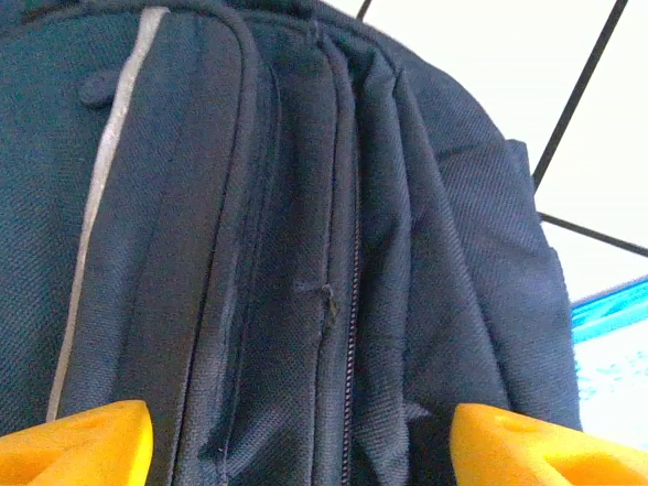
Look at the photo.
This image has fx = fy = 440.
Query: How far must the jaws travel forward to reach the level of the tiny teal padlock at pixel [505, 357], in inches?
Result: Tiny teal padlock not found.
